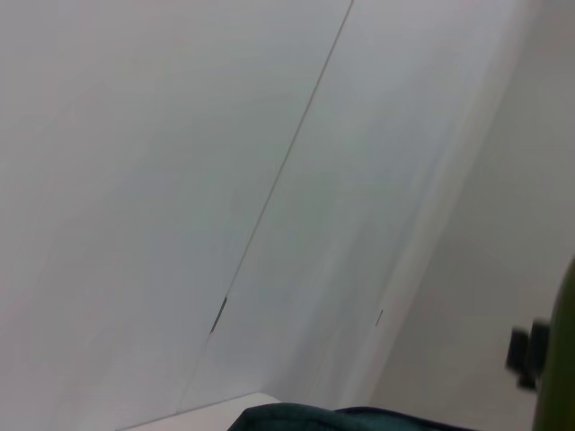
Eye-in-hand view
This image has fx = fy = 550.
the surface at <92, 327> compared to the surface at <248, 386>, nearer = the surface at <92, 327>
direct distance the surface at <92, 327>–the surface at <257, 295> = 258 millimetres
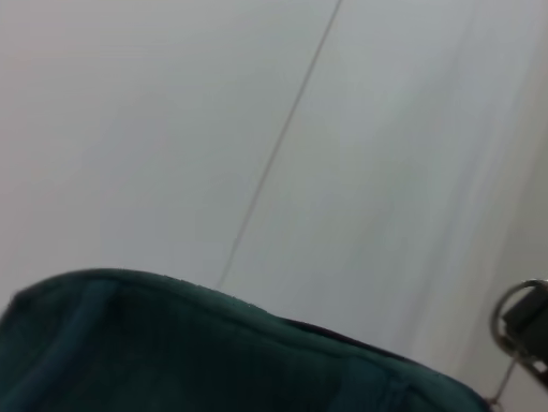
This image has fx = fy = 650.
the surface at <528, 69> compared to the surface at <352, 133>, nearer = the surface at <352, 133>
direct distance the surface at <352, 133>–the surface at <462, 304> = 743 millimetres
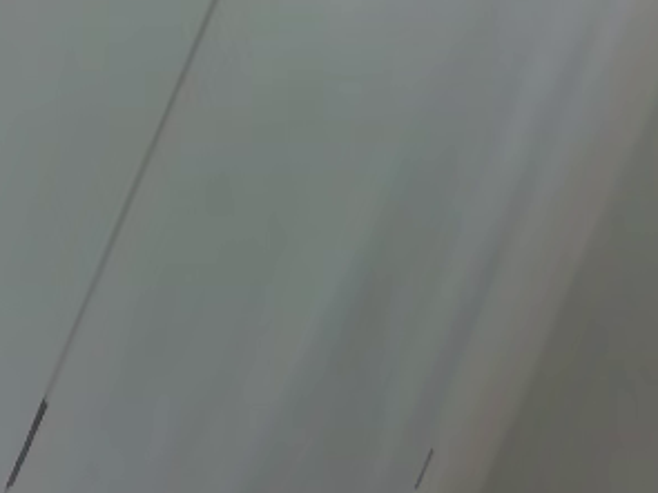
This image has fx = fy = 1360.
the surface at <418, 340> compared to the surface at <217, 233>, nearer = the surface at <217, 233>
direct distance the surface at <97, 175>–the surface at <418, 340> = 549 millimetres
